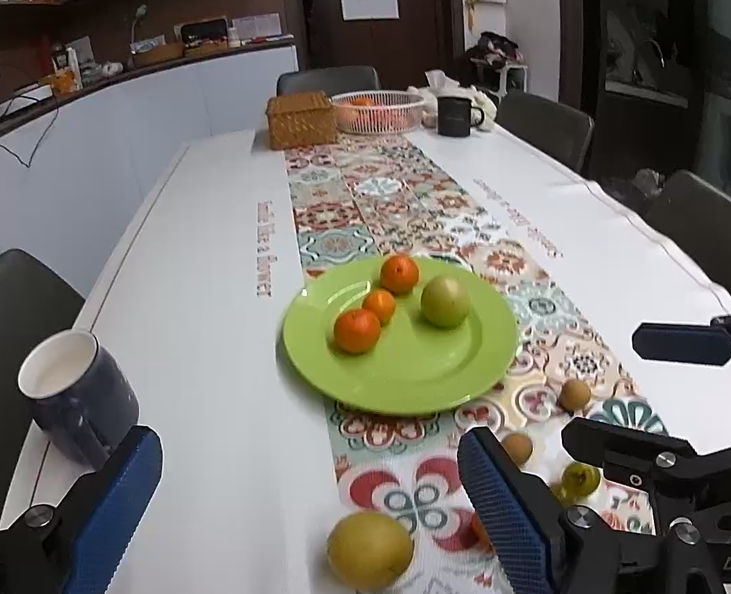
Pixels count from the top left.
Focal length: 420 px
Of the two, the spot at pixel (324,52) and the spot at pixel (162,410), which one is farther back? the spot at pixel (324,52)
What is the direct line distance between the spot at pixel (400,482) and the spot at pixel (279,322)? 8.4 inches
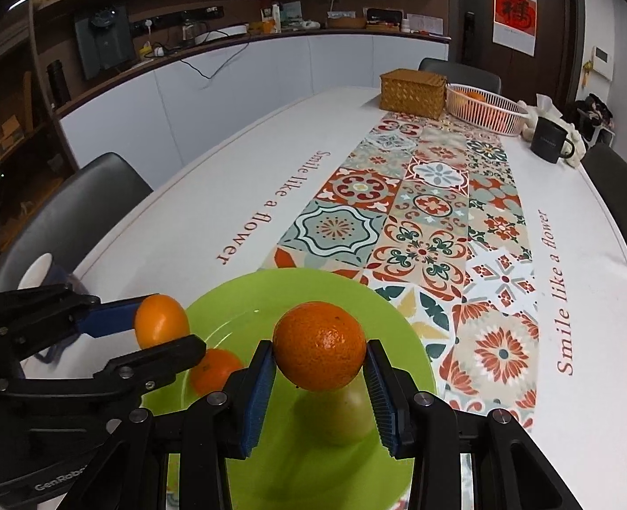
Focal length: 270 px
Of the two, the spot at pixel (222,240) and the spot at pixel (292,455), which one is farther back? the spot at pixel (222,240)
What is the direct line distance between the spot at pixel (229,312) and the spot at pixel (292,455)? 5.0 inches
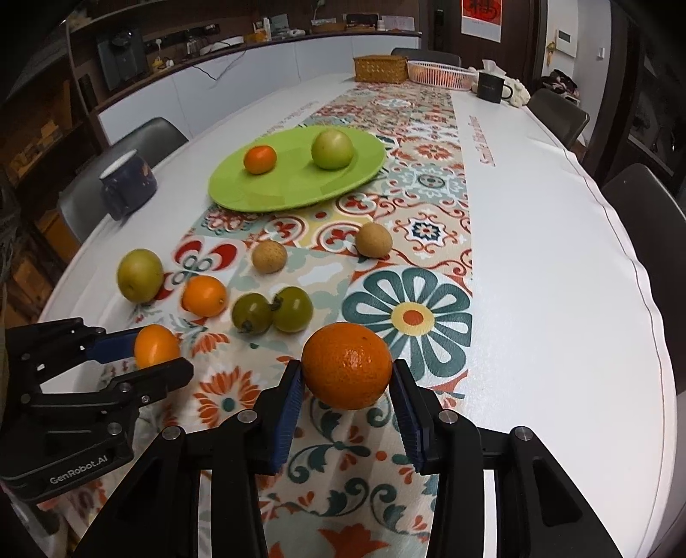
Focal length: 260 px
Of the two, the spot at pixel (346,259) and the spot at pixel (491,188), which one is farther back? the spot at pixel (491,188)
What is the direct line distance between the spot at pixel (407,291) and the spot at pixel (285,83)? 76.1 inches
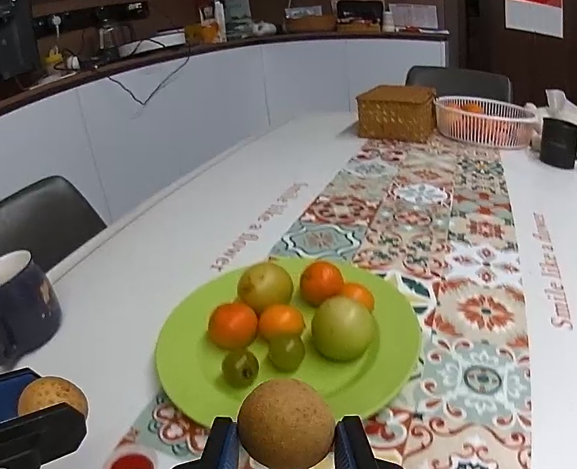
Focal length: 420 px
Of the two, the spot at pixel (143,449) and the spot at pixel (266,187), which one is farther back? the spot at pixel (266,187)
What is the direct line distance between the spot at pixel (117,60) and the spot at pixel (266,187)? 40.6 inches
